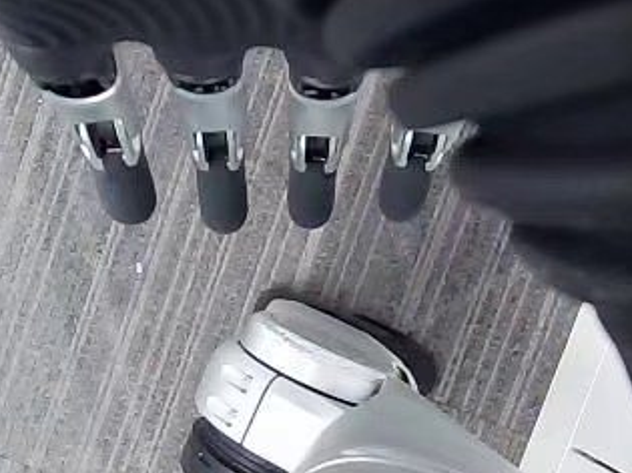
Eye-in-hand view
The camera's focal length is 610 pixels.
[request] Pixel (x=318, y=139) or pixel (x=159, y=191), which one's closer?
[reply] Pixel (x=318, y=139).
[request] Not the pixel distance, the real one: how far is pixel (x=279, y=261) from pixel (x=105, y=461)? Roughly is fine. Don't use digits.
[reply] Twenty-eight centimetres.
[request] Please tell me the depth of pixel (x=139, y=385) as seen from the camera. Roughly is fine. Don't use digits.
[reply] Sixty-four centimetres.
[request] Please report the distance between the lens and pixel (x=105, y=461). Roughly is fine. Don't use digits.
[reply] Sixty-four centimetres.
